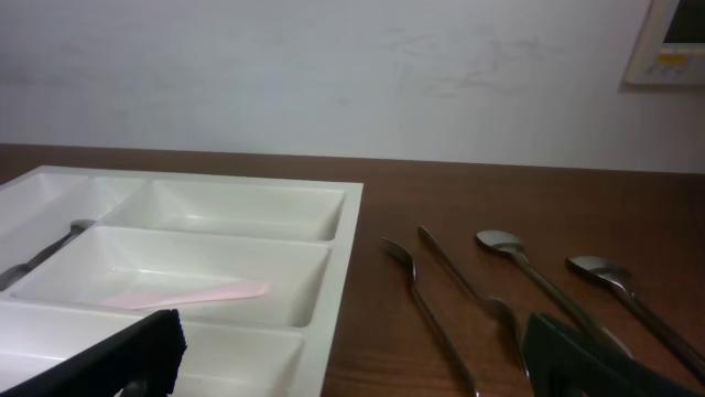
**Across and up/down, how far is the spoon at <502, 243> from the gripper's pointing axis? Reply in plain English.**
The alignment correction needed for the spoon at <502, 243> in gripper coordinates is 17.1 cm right and 14.3 cm down.

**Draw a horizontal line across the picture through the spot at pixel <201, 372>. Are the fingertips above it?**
Yes.

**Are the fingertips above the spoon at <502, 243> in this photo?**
No.

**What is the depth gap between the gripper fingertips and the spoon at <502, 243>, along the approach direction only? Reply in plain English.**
Counting only the direction the gripper points, the spoon at <502, 243> is ahead of the jaw tips by 27.4 cm.

